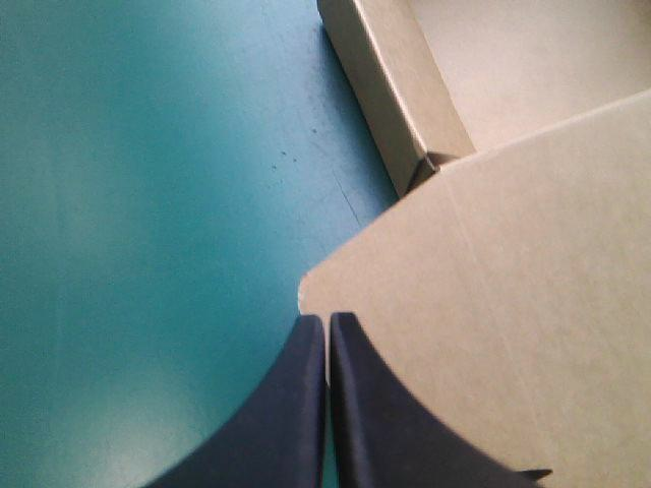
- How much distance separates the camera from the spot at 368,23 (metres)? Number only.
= 0.313
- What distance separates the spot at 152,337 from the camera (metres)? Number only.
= 0.340
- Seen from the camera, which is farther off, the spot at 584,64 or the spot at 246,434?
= spot at 584,64
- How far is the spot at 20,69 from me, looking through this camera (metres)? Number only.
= 0.400
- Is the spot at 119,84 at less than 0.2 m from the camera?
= no
